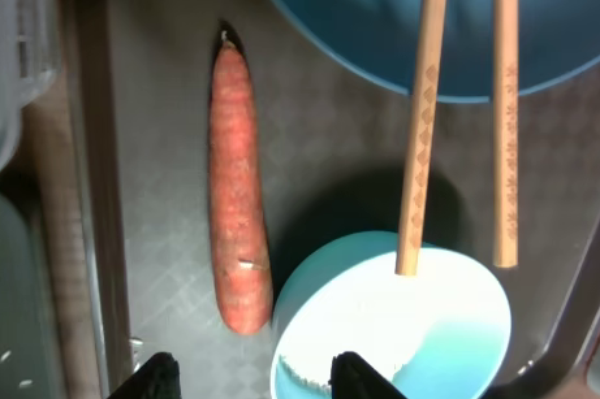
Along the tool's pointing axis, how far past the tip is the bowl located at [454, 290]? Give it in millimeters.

Roughly 109 mm.

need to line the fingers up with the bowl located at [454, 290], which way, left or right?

Going by the photo, right.

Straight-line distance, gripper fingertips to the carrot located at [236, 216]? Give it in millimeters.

roughly 94 mm

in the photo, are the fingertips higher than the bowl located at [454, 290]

No.

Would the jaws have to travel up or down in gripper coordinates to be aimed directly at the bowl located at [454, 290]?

It's down.

